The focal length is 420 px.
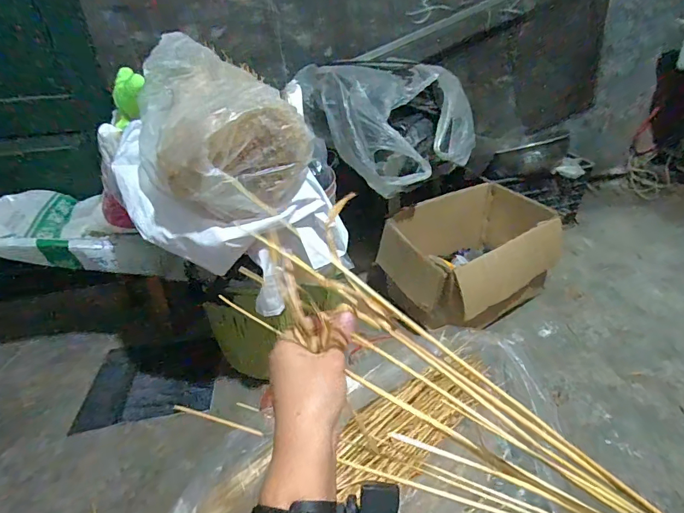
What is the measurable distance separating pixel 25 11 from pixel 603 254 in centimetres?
193.7

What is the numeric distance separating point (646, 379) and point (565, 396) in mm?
257

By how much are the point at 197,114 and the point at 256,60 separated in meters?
0.925

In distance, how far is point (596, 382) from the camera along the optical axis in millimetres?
1038

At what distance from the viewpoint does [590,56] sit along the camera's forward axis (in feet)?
5.686

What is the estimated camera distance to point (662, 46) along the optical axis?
1701 millimetres

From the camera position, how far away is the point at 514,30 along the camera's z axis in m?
1.463

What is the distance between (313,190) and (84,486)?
2.482ft

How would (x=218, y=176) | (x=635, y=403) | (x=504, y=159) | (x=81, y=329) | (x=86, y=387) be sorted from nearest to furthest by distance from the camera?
(x=218, y=176) < (x=635, y=403) < (x=86, y=387) < (x=81, y=329) < (x=504, y=159)

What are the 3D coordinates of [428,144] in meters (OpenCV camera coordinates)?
(0.252, -0.323, 1.176)

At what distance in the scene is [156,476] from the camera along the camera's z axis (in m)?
0.904

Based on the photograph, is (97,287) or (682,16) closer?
(97,287)

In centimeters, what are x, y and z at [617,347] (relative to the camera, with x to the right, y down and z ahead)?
(78.5, 25.7, 112.8)

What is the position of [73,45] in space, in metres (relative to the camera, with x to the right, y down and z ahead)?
(-0.736, -0.584, 1.205)

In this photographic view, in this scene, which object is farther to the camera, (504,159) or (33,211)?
(504,159)

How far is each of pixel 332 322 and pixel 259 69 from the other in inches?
50.77

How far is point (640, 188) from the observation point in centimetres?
208.1

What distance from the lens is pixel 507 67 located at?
1517mm

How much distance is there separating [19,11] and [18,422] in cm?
101.3

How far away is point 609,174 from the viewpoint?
6.945 feet

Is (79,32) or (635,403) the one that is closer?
(635,403)

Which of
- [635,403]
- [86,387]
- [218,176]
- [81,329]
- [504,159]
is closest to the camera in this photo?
[218,176]

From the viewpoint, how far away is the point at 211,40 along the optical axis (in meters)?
1.353
